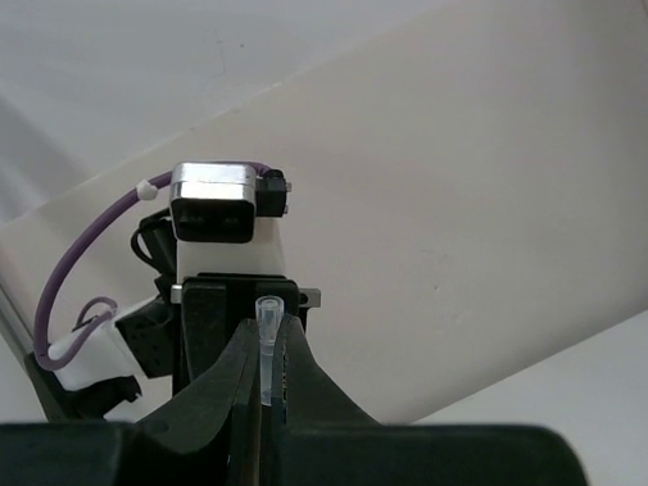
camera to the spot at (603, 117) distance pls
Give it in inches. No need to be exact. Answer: about 31in
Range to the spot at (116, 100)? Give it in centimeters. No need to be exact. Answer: about 75cm
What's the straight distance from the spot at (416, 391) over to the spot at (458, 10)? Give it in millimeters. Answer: about 582mm
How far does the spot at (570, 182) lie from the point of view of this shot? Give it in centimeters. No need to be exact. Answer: about 80cm
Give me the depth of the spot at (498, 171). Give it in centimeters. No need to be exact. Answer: about 79cm
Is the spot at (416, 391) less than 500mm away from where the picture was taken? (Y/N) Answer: N
